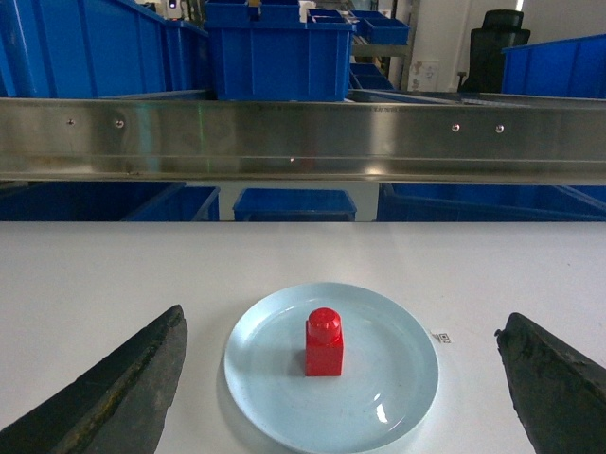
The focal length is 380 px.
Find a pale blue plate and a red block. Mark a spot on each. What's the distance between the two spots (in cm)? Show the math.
Pale blue plate: at (398, 398), depth: about 30.6 cm
Red block: at (324, 343), depth: about 30.8 cm
Difference across the image: about 7.5 cm
Depth difference = 30.8 - 30.6 = 0.2 cm
Distance = sqrt(difference across the image^2 + depth difference^2) = sqrt(7.5^2 + 0.2^2) = 7.5 cm
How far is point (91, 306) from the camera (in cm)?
40.0
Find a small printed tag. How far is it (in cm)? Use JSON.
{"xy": [442, 335], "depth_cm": 37.6}
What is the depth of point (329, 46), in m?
0.868
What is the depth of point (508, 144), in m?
0.485
